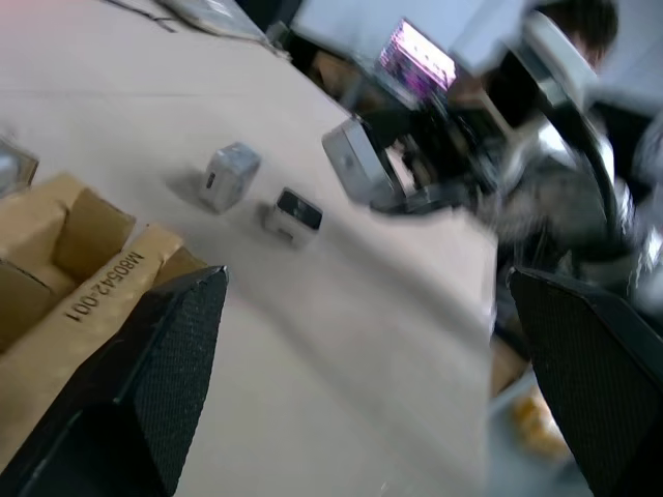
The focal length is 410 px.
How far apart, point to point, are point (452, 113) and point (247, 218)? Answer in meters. 0.162m
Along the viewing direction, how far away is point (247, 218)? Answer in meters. 0.309m
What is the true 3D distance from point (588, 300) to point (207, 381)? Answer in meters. 0.077m
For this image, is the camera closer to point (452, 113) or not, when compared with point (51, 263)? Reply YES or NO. NO
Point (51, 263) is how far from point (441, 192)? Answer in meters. 0.218m
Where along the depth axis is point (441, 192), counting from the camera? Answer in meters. 0.267m
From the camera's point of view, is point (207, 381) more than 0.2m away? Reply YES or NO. NO
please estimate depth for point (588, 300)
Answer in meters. 0.074m
